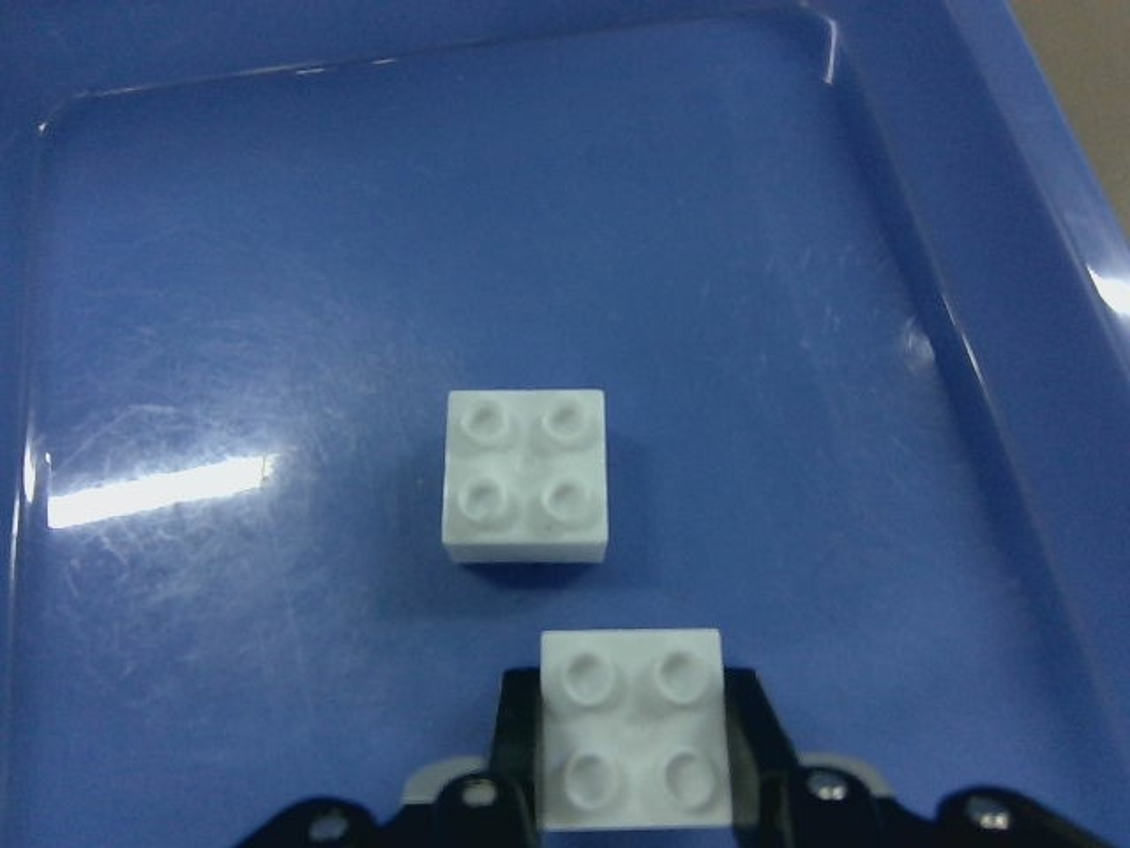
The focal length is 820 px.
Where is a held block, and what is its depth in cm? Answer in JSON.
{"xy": [634, 751], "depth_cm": 13.9}
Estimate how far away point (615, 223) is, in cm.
20.7
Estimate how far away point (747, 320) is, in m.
0.197
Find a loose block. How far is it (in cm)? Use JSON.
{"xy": [527, 474], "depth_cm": 16.2}
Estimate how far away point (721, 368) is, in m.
0.193
